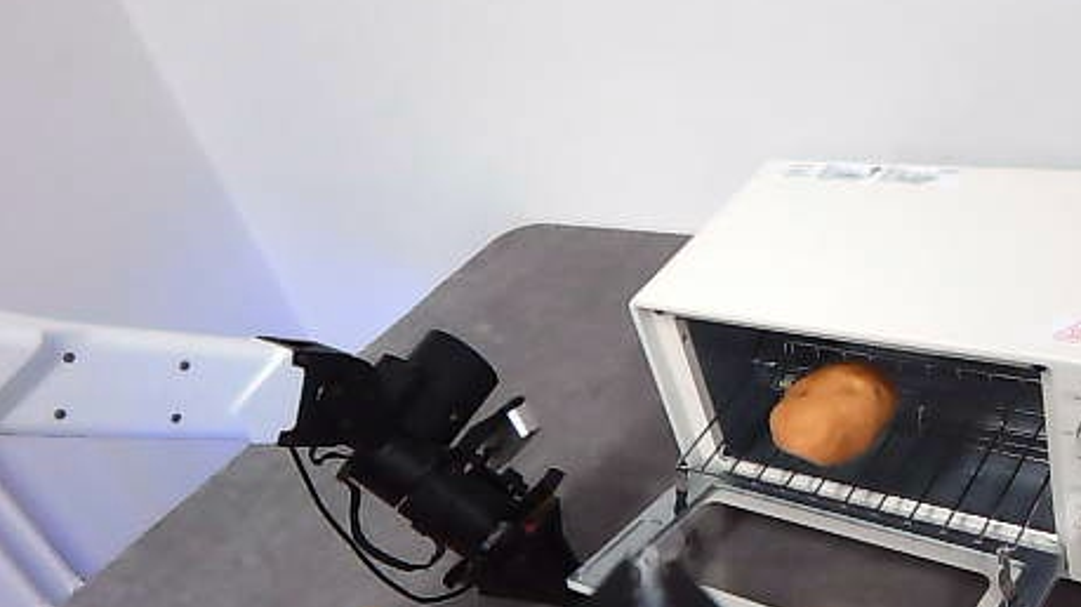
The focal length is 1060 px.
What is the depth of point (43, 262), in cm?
152.7
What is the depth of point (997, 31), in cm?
89.4
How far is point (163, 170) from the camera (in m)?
1.640
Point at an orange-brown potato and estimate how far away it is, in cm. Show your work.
Position in the image: (830, 417)
Edge pixels: (792, 453), (876, 370)
Size in the image = sqrt((876 - 792)^2 + (453 - 370)^2) = 118 px
Real size: about 7.9 cm
Depth = focal length * real size / size in the image = 1060 * 7.9 / 118 = 71.0 cm
